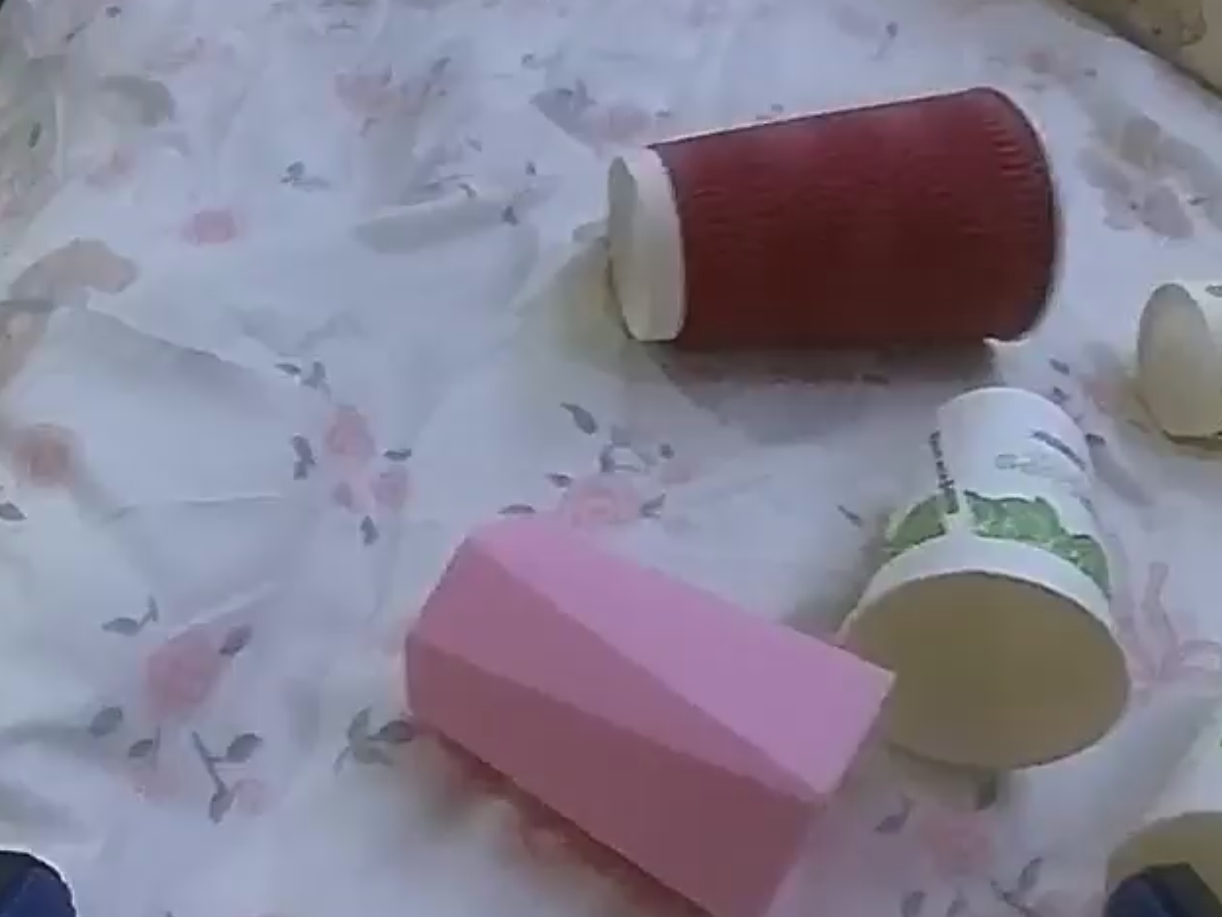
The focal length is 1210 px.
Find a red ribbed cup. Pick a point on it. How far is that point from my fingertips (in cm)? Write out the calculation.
Where the fingertips would meet: at (581, 840), depth ≈ 13.1 cm
Red ribbed cup: at (874, 224), depth ≈ 33.8 cm
Forward = object depth - fingertip depth = 33.8 - 13.1 = 20.7 cm
Right of the fingertips ≈ 8.5 cm
Down from the fingertips ≈ -12.3 cm
Straight-line distance = √(forward² + right² + down²) = √(20.7² + 8.5² + (-12.3)²) = 25.5 cm
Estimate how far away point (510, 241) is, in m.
0.392
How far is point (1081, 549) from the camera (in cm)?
26.8
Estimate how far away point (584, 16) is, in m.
0.490
